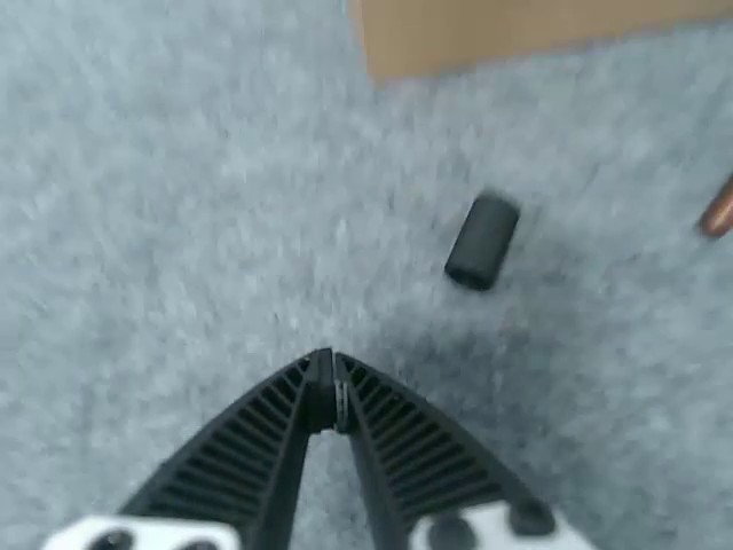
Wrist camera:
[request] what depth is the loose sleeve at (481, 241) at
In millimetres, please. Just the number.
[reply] 182
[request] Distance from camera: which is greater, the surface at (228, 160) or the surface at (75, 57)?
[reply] surface at (75, 57)
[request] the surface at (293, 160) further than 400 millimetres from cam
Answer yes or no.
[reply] no
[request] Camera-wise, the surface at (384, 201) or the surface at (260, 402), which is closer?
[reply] surface at (260, 402)
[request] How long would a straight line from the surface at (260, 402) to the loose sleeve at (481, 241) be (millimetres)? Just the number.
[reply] 106
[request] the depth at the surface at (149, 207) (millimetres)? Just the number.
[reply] 217
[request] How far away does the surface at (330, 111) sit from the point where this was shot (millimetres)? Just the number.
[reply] 235
